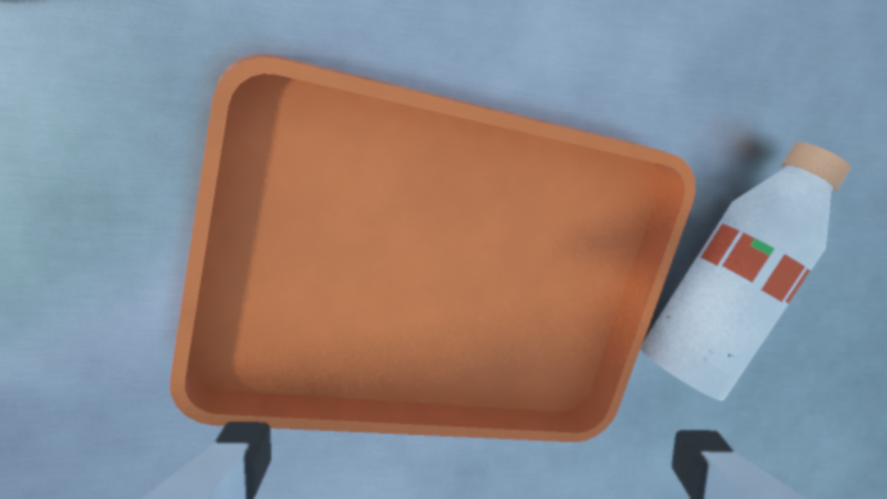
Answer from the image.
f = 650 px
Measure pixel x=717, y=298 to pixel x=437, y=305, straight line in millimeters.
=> 146
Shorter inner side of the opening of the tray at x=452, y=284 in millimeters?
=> 151
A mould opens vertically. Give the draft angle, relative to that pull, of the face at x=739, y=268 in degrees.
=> 34
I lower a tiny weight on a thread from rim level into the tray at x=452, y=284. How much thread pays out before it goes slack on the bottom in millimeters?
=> 21
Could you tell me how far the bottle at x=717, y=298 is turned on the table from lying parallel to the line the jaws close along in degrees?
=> 61
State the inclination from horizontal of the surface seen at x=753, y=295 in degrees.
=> 27
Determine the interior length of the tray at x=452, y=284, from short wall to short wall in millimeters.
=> 220
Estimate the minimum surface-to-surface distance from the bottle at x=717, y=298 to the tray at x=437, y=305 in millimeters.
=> 9
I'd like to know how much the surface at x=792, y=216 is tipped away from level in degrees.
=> 44
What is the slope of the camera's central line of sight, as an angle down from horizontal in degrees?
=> 64
